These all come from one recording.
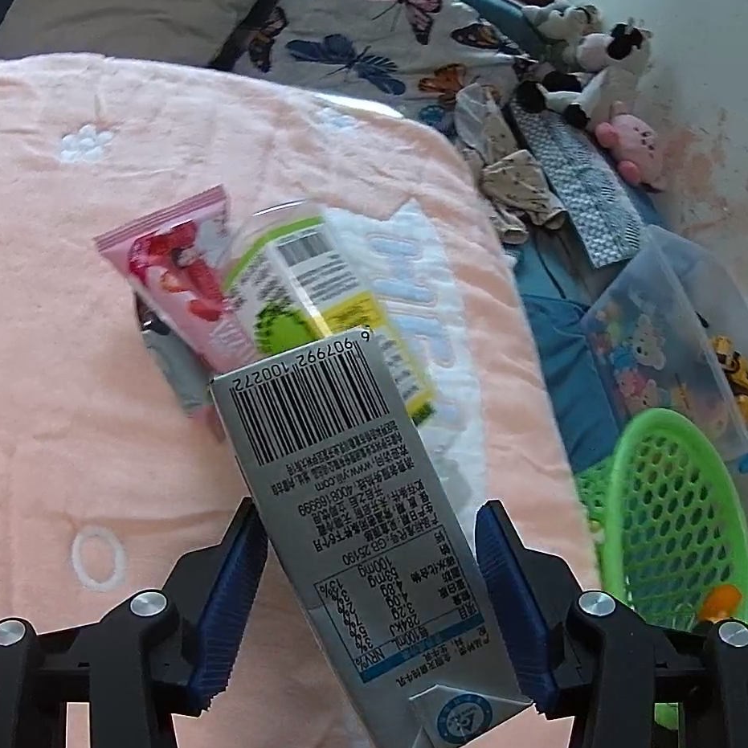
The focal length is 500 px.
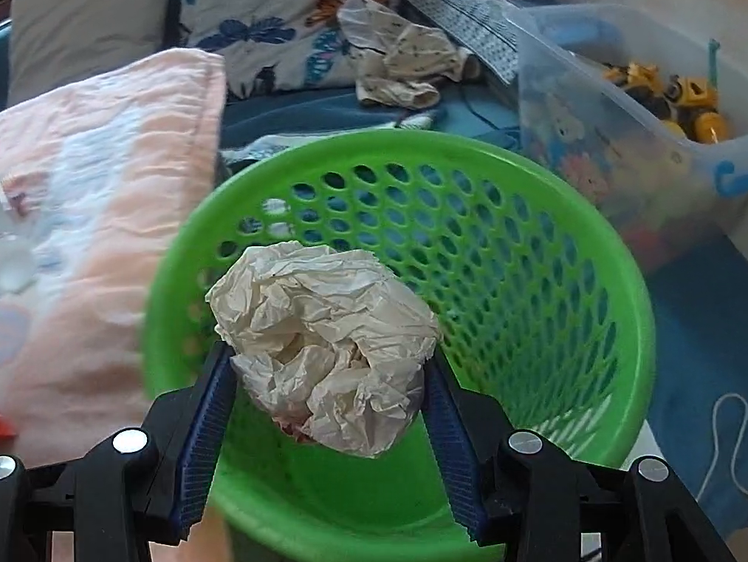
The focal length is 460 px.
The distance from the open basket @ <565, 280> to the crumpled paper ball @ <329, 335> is 9 in.
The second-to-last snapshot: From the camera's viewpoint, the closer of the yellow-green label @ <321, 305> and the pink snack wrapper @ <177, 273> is the yellow-green label.
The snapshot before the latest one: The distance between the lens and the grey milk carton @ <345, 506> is 4 in.
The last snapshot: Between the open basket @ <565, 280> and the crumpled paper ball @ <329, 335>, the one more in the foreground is the crumpled paper ball.
